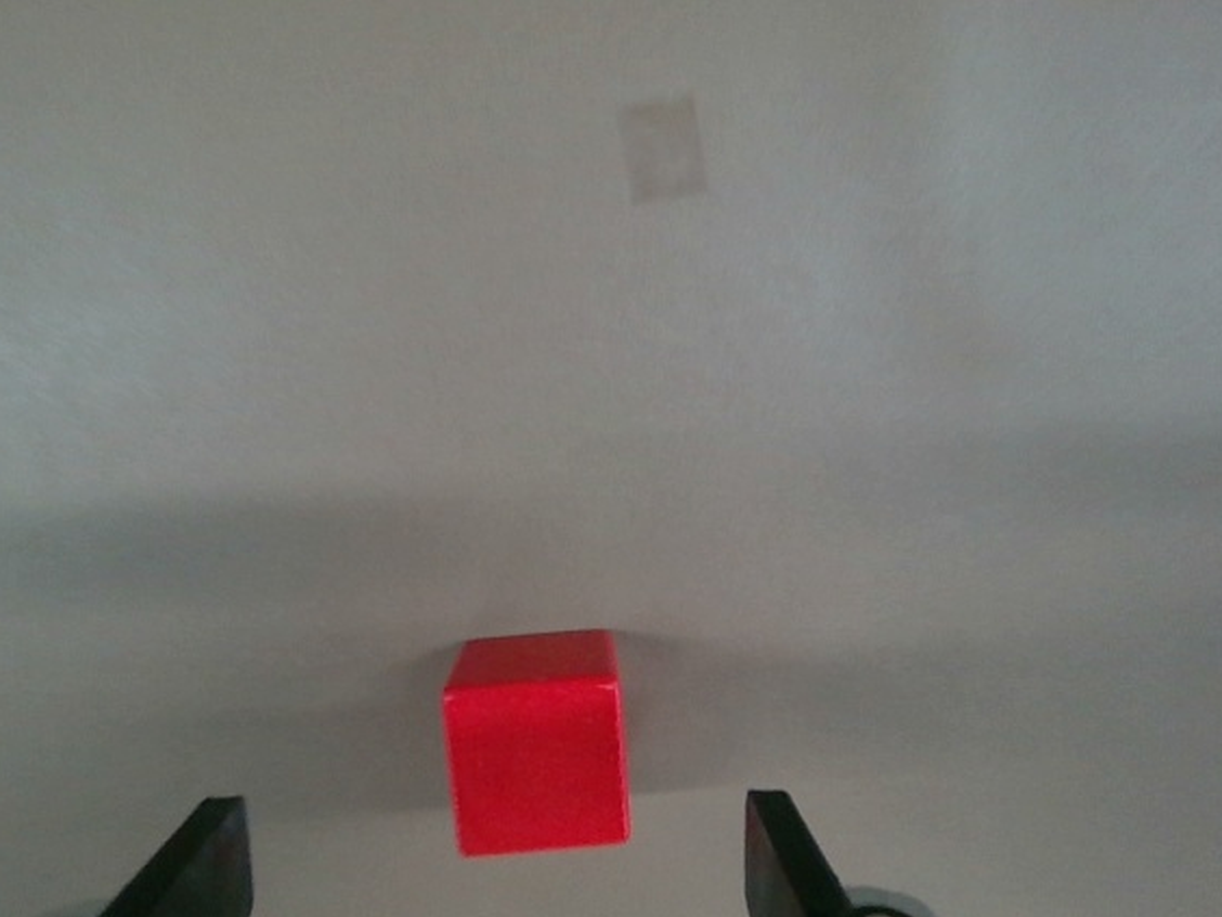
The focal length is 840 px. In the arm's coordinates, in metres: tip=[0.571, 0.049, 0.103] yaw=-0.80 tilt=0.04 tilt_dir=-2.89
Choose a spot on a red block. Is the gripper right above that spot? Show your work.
Red block: at (536, 742)
Spot straight below the gripper: (521, 692)
Offset right in the image ≈ 0.004 m
Offset up in the image ≈ -0.015 m
Image right, in the arm's axes = (cos(yaw), sin(yaw)) = (cos(-0.80), sin(-0.80)) = (0.697, -0.717)
Image up, in the arm's axes = (-sin(yaw), cos(yaw)) = (0.717, 0.697)
Move = offset right × image right + offset up × image up = 0.004 × (0.697, -0.717) + (-0.015) × (0.717, 0.697) = (-0.008, -0.013) m
Target = tip + move = (0.571, 0.049) + (-0.008, -0.013) = (0.563, 0.036) m
Distance to move = √((-0.008)² + (-0.013)²) = 0.015 m
Lined up (within 0.02 m)? 0.015 < 0.02, so yes
